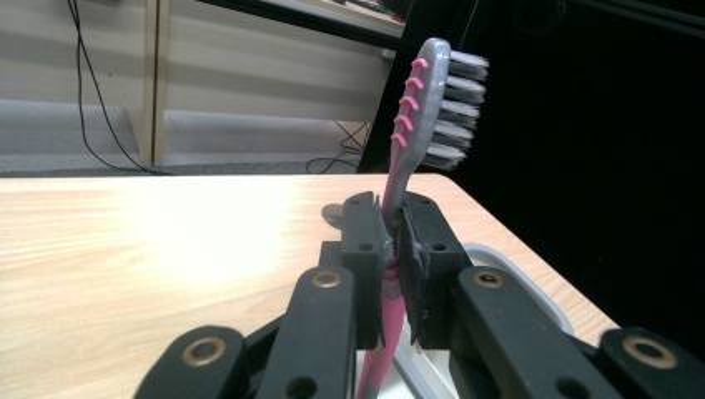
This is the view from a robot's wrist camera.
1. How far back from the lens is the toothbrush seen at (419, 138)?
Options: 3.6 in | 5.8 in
3.6 in
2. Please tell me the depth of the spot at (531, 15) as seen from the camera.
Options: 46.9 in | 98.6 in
46.9 in
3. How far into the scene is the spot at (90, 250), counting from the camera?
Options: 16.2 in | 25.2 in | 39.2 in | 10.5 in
10.5 in
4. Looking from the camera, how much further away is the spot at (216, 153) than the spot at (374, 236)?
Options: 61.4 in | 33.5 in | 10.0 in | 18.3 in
61.4 in
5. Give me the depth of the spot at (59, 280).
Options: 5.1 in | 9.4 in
9.4 in
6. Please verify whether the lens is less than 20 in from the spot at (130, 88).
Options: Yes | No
No
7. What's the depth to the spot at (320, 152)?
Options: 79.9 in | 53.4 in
79.9 in
